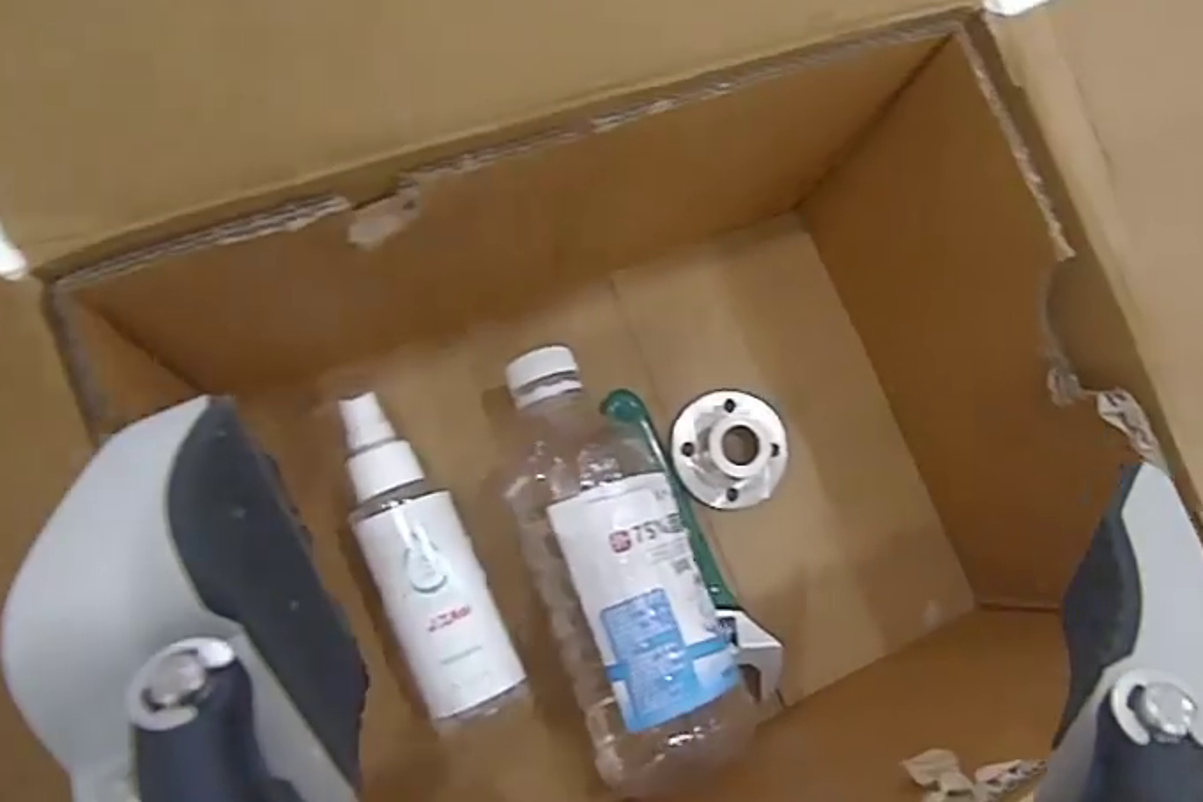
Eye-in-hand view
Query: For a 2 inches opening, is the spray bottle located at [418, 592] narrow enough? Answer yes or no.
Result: Yes
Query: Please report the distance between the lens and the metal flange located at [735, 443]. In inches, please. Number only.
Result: 15.8
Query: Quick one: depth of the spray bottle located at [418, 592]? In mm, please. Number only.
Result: 323
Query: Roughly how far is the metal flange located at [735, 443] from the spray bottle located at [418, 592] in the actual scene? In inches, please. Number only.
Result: 6.2
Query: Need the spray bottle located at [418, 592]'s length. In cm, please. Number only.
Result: 13.9
